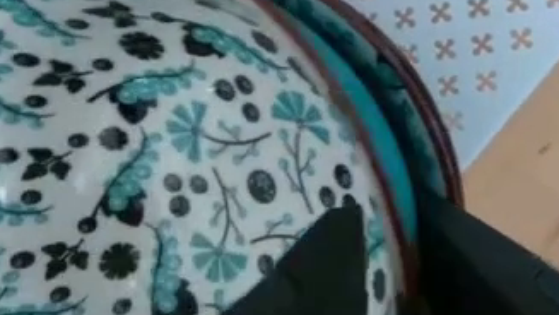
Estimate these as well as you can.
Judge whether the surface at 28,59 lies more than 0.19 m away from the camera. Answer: no
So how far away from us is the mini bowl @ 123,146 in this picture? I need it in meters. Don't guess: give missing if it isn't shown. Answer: around 0.16 m
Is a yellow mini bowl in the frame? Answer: no
